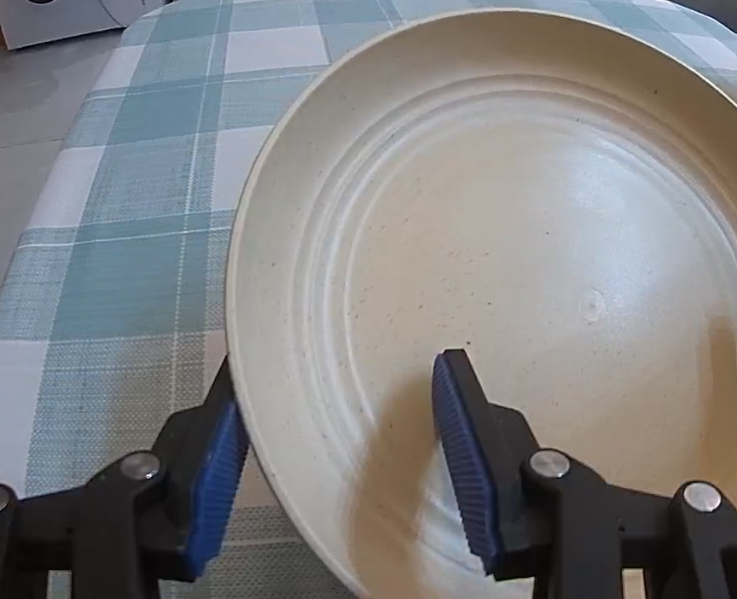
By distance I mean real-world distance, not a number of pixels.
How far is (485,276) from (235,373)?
77 millimetres

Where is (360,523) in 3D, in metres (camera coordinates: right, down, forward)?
(-0.001, 0.048, 0.104)

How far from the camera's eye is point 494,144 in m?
0.16

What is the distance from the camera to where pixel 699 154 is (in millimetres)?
163

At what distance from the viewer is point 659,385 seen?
0.14 metres

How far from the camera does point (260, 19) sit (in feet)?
1.32

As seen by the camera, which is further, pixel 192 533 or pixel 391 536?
pixel 391 536

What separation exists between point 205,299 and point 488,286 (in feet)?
0.42

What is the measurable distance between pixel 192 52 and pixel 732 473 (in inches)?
16.69

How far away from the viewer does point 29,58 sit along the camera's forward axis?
1.31m

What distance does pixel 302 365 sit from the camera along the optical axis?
121 millimetres

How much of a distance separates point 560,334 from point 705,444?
0.06 metres

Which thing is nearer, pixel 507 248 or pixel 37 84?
pixel 507 248

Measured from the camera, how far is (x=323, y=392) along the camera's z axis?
121mm

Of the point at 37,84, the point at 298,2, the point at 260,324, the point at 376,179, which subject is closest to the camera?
the point at 260,324

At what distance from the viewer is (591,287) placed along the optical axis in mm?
149

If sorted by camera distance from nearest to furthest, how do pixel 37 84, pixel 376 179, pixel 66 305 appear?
pixel 376 179 → pixel 66 305 → pixel 37 84

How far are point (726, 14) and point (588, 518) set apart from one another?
108.9 centimetres

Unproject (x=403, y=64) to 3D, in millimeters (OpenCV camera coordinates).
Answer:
(11, -72, 150)

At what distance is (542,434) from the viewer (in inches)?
5.13

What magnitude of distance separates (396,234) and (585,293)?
6.0 centimetres

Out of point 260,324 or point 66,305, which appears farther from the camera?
point 66,305

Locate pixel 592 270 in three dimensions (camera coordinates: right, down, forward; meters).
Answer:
(0.069, -0.007, 0.151)
